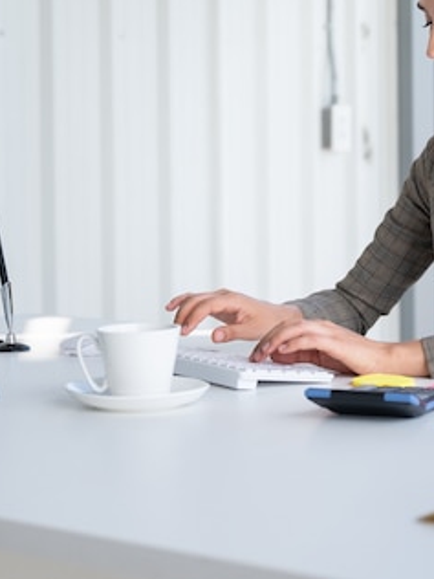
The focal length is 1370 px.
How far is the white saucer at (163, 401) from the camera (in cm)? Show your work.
Endpoints: (68, 393), (210, 385)
Actual size ≈ 13.3 cm
Apparent size = √((210 − 68)² + (393 − 385)²) = 142 px
Depth = focal length × actual size ÷ apparent size = 1370 × 13.3 ÷ 142 = 128.3 cm
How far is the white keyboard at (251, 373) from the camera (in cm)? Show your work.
Endpoints: (176, 357), (329, 384)
Actual size ≈ 16.4 cm
Apparent size = √((329 − 176)² + (384 − 357)²) = 155 px
Depth = focal length × actual size ÷ apparent size = 1370 × 16.4 ÷ 155 = 145.0 cm
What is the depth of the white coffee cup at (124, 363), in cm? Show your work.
Endpoints: (76, 354), (177, 354)
Actual size ≈ 9.7 cm
Apparent size = 177 − 76 = 101 px
Depth = focal length × actual size ÷ apparent size = 1370 × 9.7 ÷ 101 = 131.6 cm
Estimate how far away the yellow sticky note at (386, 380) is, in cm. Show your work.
Endpoints: (351, 380), (415, 380)
Actual size ≈ 6.4 cm
Apparent size = 415 − 351 = 64 px
Depth = focal length × actual size ÷ apparent size = 1370 × 6.4 ÷ 64 = 137.0 cm
